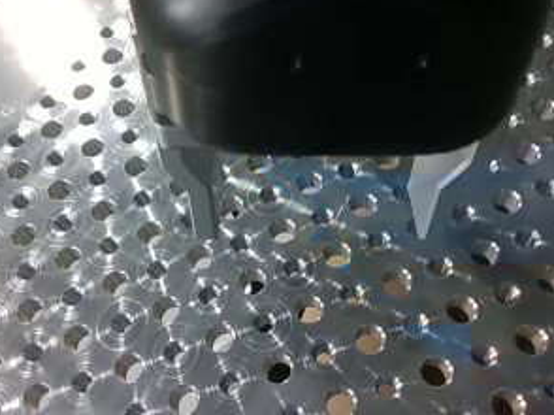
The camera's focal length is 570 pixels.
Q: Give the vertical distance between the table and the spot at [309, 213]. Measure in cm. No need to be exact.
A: 0
